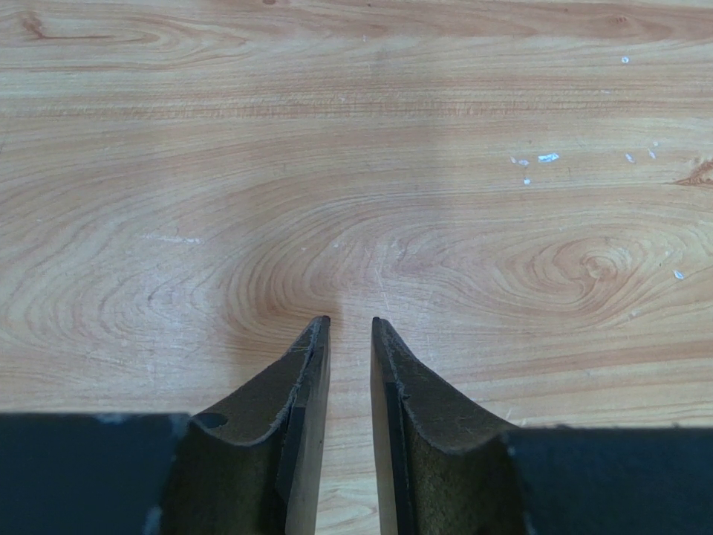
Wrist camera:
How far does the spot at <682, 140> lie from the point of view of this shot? 8.1 in
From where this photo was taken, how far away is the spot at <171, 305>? 6.5 in
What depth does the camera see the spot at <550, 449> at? 1.2 in
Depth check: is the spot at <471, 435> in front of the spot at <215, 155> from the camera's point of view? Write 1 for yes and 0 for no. 1
